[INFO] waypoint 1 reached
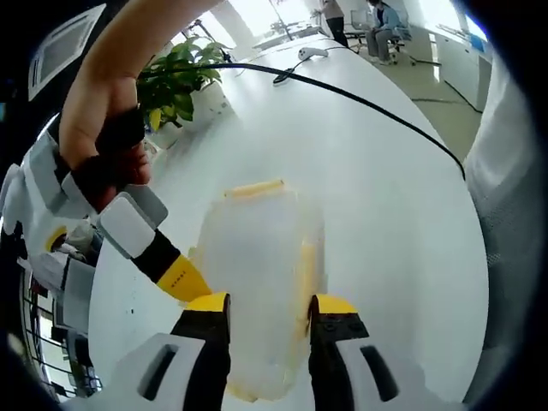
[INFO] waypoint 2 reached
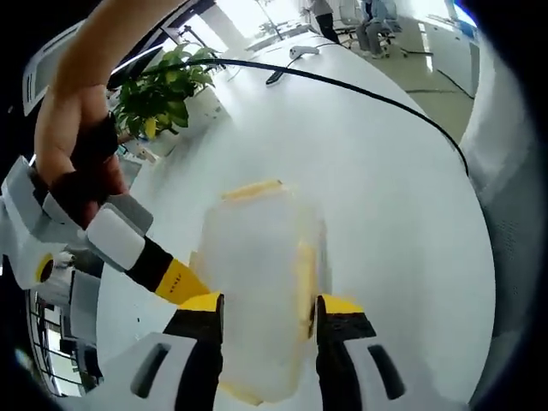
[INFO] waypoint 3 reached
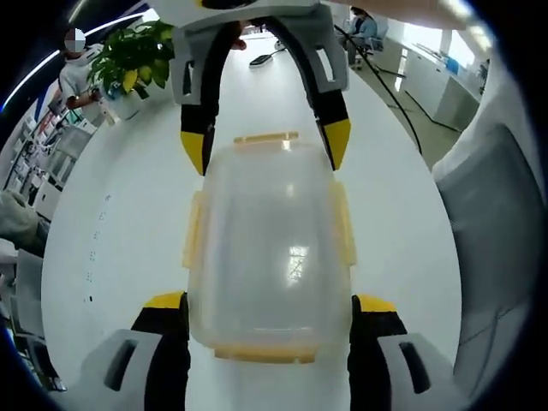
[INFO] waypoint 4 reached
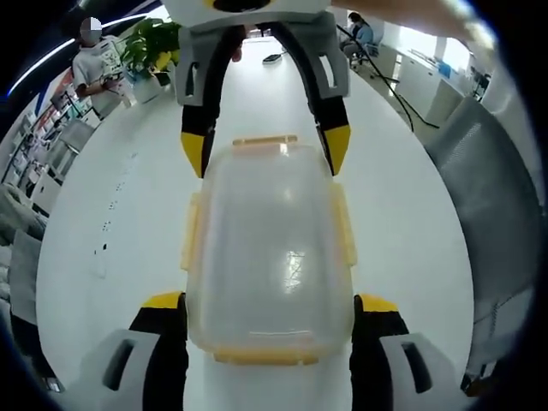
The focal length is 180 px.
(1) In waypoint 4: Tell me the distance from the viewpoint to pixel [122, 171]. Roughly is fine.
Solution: Close to 11 inches.
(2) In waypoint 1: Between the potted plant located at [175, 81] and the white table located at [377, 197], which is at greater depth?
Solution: Looks like the potted plant.
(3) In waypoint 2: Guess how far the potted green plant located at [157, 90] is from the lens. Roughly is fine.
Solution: It's roughly 13 inches from the lens.
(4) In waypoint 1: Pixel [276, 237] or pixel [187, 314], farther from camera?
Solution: It's pixel [276, 237].
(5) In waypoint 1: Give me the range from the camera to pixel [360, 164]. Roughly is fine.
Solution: Roughly 8 inches from the viewpoint.
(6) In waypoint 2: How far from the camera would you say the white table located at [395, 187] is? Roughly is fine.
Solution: It's 7 inches away.
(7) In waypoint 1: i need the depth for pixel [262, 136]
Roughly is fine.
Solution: 13 inches.
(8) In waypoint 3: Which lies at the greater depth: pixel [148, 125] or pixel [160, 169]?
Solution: Pixel [148, 125], I'd say.
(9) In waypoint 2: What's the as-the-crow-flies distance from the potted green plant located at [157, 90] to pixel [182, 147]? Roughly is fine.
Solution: Straight line: 9 inches.
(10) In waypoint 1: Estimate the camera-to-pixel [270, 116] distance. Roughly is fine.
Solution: Pixel [270, 116] sits about 15 inches away.
